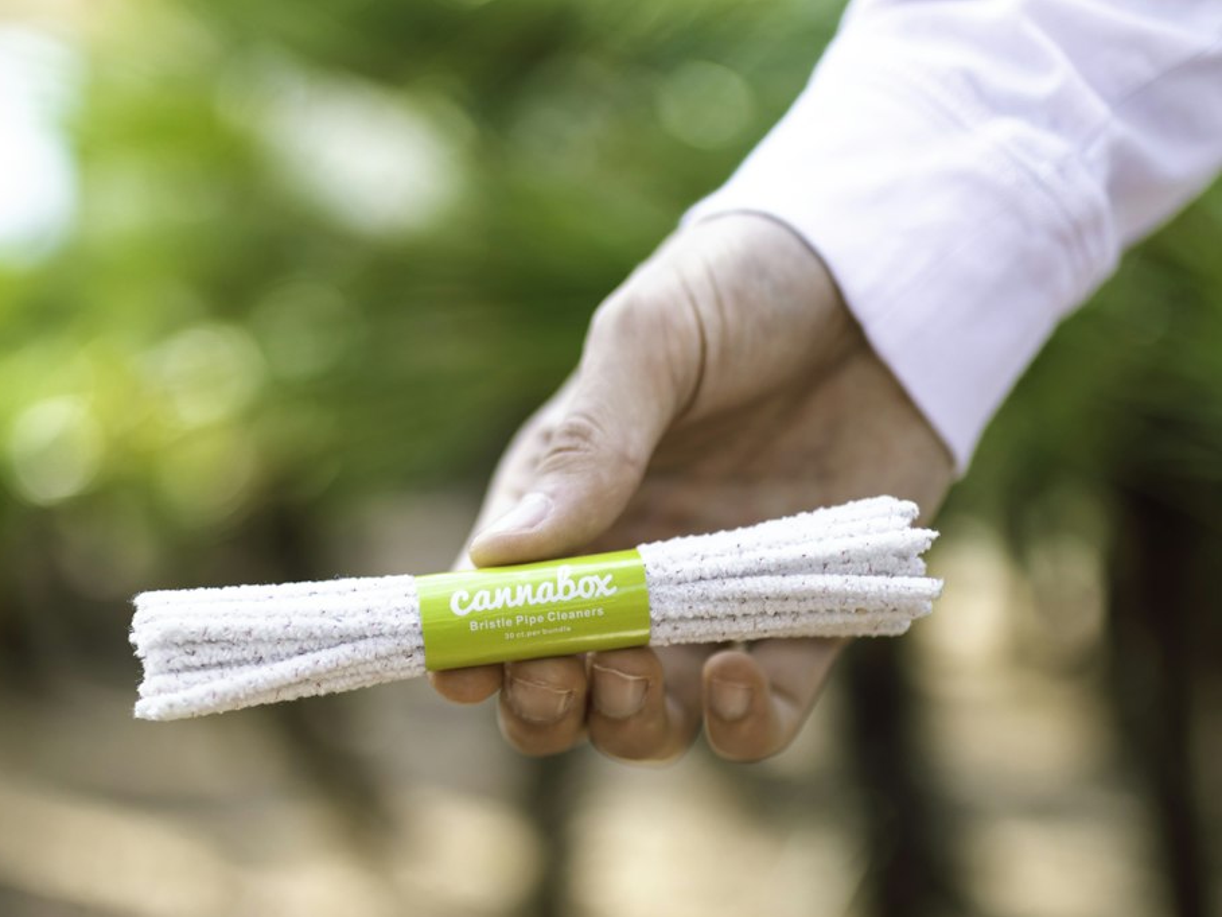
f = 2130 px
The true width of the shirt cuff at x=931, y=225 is 8 centimeters.
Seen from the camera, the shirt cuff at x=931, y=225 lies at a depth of 48 centimeters.
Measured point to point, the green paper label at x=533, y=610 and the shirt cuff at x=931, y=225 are 14 centimeters apart.
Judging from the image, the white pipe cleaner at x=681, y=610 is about 16 centimeters long.
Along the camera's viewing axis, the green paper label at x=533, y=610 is 43 centimeters out.
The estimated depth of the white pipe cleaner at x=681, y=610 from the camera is 43 centimeters.
